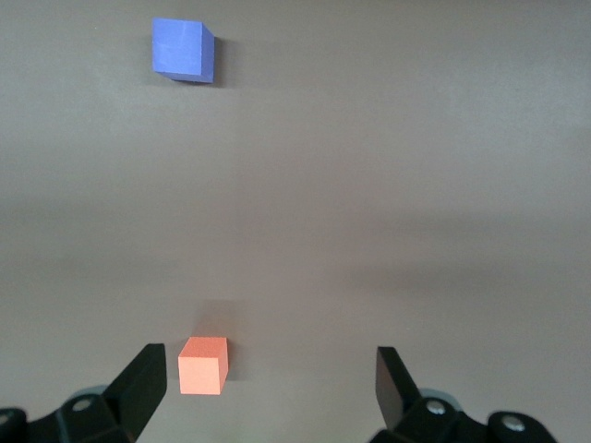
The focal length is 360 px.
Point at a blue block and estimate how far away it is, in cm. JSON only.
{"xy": [181, 41], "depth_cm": 42.5}
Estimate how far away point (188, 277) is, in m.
0.556
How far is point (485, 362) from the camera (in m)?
0.585
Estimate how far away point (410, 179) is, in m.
0.518
